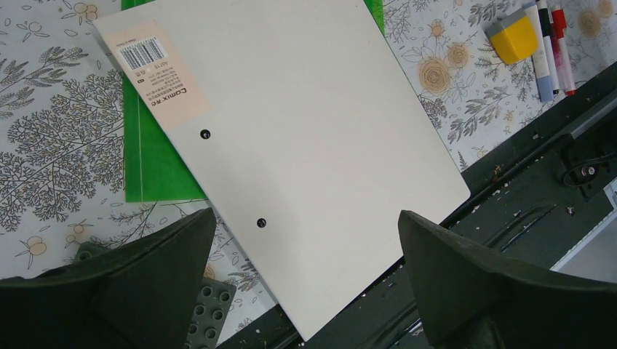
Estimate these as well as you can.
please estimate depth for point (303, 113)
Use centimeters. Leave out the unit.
29.2
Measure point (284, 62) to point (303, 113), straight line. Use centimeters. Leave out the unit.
5.1
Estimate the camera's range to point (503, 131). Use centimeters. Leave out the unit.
36.7
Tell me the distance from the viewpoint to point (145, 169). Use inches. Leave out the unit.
10.3
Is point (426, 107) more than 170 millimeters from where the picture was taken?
yep
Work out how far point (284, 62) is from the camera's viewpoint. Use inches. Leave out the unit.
11.5
